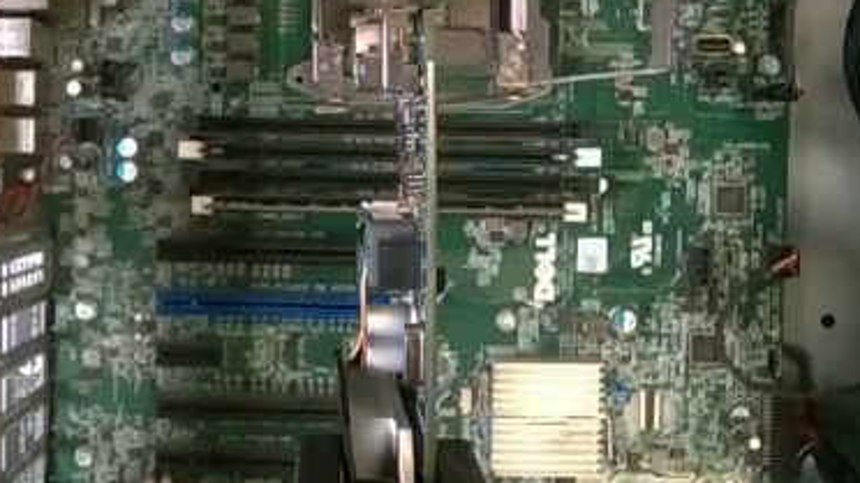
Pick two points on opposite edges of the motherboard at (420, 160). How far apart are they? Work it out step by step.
Real size: about 28.3 cm
Opposite edges: (48, 153), (783, 168)
Size in pixels = sqrt((783 - 48)^2 + (168 - 153)^2) = 735 px
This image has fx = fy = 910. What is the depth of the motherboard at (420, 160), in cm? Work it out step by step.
Distance from the camera = focal length * real size / size in pixels = 910 * 28.3 / 735 = 35.0 cm
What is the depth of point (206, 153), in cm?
34.2
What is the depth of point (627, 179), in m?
0.348
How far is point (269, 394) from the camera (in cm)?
35.5
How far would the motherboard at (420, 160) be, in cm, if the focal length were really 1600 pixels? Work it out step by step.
Distance from the camera = focal length * real size / size in pixels = 1600 * 28.3 / 735 = 61.6 cm
